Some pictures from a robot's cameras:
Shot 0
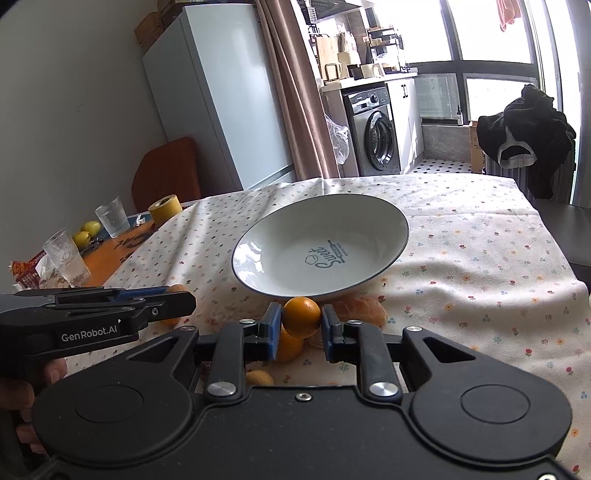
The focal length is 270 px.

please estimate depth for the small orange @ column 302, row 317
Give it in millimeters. 132 millimeters
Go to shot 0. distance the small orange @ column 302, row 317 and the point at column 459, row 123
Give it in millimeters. 2772 millimeters
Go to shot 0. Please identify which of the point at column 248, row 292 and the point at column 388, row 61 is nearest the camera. the point at column 248, row 292
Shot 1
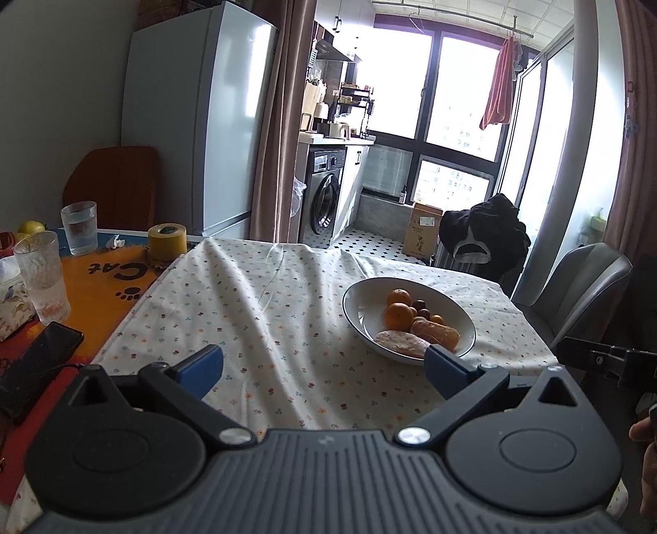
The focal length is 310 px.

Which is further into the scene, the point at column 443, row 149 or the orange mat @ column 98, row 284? the point at column 443, row 149
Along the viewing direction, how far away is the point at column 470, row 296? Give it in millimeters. 588 millimeters
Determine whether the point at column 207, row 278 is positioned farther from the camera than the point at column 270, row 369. yep
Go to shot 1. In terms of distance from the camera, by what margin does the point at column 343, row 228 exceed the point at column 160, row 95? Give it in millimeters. 1856 millimeters
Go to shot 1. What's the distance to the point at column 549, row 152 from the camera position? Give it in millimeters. 1325 millimeters
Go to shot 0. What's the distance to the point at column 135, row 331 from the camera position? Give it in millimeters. 126 millimeters
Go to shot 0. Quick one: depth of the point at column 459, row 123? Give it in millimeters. 2146 millimeters
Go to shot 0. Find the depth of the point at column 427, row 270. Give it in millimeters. 271 millimeters
